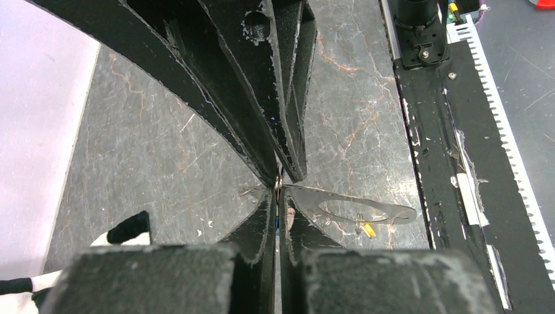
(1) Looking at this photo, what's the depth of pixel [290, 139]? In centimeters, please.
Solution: 11.7 cm
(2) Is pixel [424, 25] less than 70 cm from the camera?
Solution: yes
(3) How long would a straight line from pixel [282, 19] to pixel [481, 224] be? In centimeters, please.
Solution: 37.9 cm
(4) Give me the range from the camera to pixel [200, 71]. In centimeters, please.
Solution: 9.6 cm
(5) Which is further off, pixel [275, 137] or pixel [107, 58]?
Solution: pixel [107, 58]
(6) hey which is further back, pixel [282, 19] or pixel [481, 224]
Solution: pixel [481, 224]
